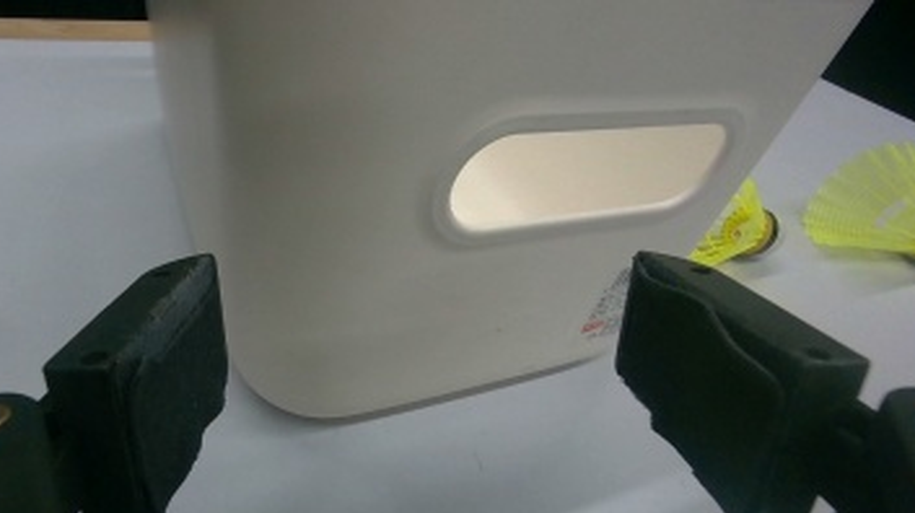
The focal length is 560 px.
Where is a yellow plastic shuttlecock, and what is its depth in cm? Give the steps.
Location: (869, 208)
Edges: (868, 151), (868, 247)
Span in pixels = 247 - 151 = 96 px
Real span ≈ 5.7 cm
Distance from the camera = focal length × real span / span in pixels = 560 × 5.7 / 96 = 33.2 cm
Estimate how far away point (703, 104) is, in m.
0.131
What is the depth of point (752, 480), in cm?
7.6
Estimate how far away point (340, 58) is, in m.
0.097
